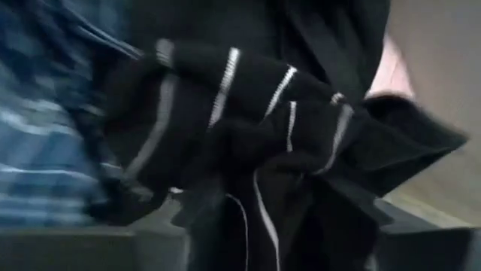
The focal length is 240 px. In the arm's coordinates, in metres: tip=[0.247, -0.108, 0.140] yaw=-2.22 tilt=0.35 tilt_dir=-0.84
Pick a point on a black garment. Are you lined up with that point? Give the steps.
Black garment: at (248, 143)
Spot straight below the gripper: (266, 177)
Offset right in the picture ≈ -0.009 m
Offset up in the picture ≈ 0.016 m
Picture right, in the arm's axes = (cos(yaw), sin(yaw)) = (cos(-2.22), sin(-2.22)) = (-0.605, -0.797)
Picture up, in the arm's axes = (-sin(yaw), cos(yaw)) = (0.797, -0.605)
Move = offset right · picture right + offset up · picture up = -0.009 · (-0.605, -0.797) + 0.016 · (0.797, -0.605) = (0.018, -0.003) m
New position = tip + move = (0.247, -0.108) + (0.018, -0.003) = (0.265, -0.111) m
Length of the move = √(0.018² + (-0.003)²) = 0.018 m
Lined up (within 0.02 m)? 0.018 < 0.02, so yes
